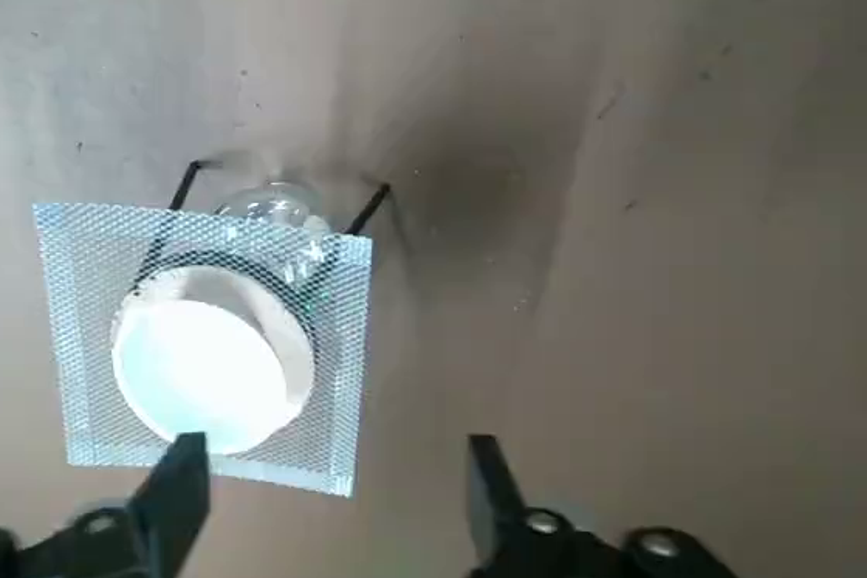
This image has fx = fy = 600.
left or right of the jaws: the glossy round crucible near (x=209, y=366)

left

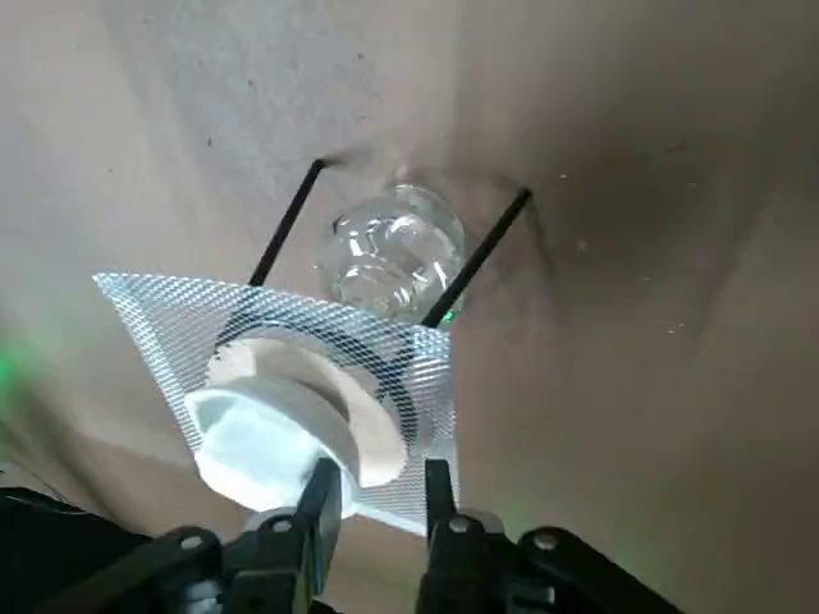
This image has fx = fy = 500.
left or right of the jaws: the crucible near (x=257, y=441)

left

